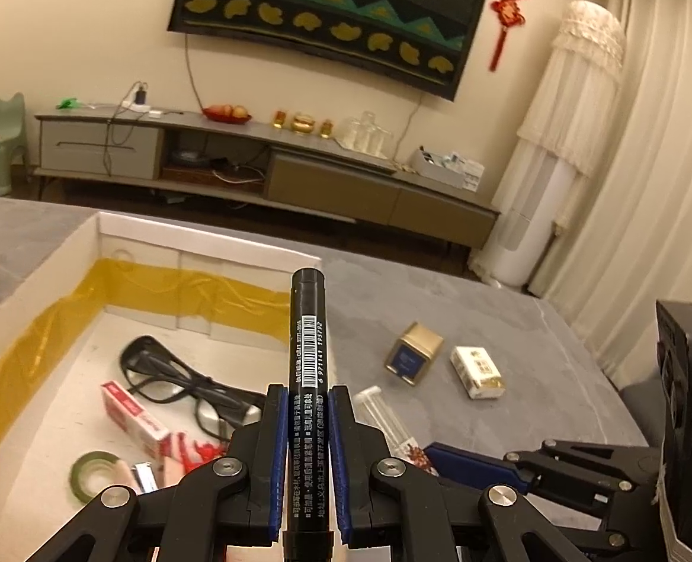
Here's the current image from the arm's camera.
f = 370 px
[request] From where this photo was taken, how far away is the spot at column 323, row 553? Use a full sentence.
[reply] By my estimate, the spot at column 323, row 553 is 0.074 meters from the camera.
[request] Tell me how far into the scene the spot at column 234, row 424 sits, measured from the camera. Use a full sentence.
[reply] The camera is separated from the spot at column 234, row 424 by 0.264 meters.
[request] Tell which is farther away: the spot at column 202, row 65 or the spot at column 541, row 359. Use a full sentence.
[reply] In this photo, of the spot at column 202, row 65 and the spot at column 541, row 359, the more distant one is the spot at column 202, row 65.
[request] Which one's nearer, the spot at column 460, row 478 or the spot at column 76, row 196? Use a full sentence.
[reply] Out of the spot at column 460, row 478 and the spot at column 76, row 196, closest to the camera is the spot at column 460, row 478.
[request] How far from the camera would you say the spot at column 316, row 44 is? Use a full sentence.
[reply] From where the picture was taken, the spot at column 316, row 44 is about 1.387 meters away.
